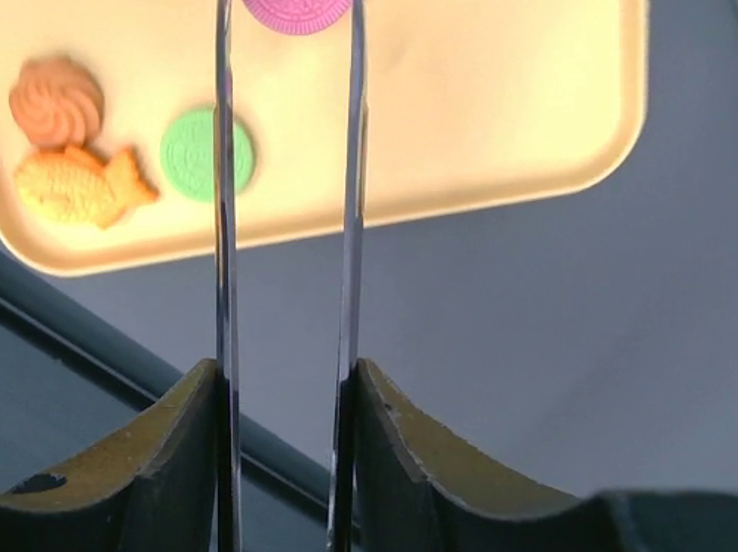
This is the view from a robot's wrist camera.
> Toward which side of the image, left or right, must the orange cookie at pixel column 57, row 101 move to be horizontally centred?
Right
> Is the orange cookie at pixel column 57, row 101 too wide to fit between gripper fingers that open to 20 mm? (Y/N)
Y
